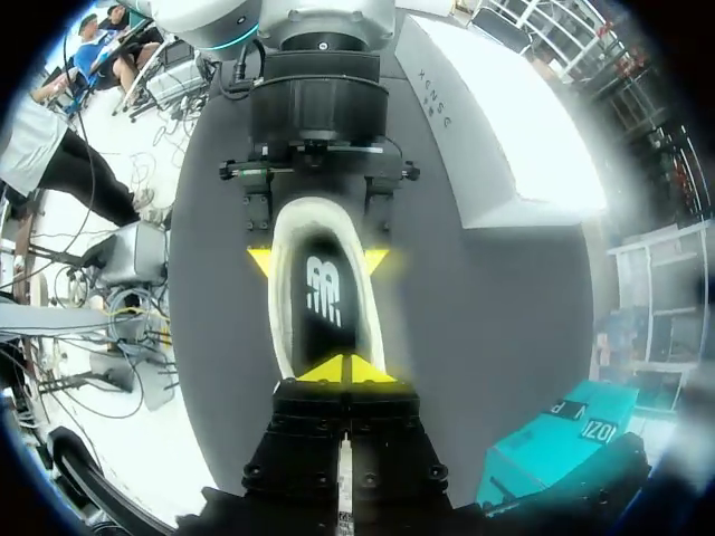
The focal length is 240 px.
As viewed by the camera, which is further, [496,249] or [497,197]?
[496,249]

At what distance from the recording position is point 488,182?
8.05 inches

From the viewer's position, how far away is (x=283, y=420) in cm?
7.0

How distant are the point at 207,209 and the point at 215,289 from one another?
9.7 cm

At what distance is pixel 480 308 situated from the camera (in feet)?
0.823

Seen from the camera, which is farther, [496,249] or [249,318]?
[496,249]

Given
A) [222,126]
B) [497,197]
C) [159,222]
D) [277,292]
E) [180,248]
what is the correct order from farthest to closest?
1. [159,222]
2. [222,126]
3. [180,248]
4. [497,197]
5. [277,292]

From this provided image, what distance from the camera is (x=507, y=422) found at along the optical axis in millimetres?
235

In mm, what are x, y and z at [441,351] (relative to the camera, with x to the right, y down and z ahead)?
(103, 92, 240)

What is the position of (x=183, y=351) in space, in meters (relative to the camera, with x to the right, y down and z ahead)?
(-0.193, 0.095, 0.213)

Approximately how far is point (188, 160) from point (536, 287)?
52.6cm

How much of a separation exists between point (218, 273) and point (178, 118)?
5.424 feet

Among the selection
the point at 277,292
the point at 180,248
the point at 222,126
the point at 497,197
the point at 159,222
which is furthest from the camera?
the point at 159,222

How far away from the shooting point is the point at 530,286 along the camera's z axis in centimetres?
26.3

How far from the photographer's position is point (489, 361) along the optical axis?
9.60 inches

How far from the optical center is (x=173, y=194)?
969mm

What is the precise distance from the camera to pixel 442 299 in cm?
24.8

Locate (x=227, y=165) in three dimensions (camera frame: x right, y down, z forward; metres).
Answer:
(-0.090, -0.076, 0.145)

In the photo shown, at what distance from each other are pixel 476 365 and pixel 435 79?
0.389m

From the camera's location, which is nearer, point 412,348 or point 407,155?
point 412,348

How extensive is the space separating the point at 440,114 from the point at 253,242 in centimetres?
28.6

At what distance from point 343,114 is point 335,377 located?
0.115 meters

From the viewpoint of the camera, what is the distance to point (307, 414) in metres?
0.073
